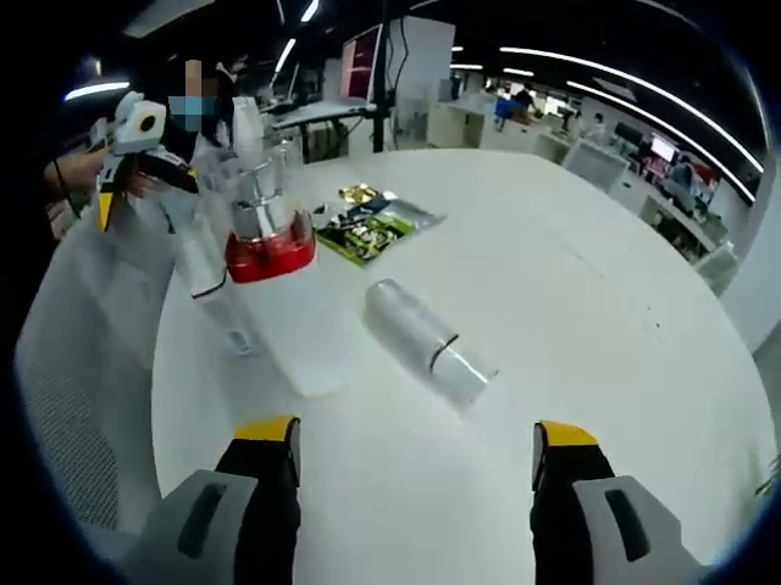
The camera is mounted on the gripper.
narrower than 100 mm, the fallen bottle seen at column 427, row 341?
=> yes
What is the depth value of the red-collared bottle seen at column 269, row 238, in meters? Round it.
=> around 0.08 m
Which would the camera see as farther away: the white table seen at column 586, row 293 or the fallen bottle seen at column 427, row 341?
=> the white table
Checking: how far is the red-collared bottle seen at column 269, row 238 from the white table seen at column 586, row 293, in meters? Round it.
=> around 0.34 m
